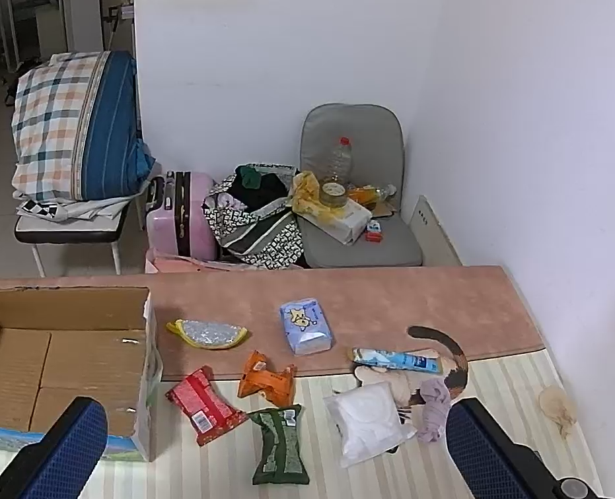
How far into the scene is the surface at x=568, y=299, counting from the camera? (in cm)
About 72.0 cm.
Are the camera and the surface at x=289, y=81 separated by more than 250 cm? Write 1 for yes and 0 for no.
0
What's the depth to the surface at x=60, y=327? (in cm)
About 62.5 cm.
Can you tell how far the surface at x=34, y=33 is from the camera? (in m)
About 3.175 m.
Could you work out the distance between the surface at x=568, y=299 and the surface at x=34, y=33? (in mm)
About 4870 mm.
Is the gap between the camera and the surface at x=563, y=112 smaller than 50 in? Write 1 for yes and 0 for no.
1
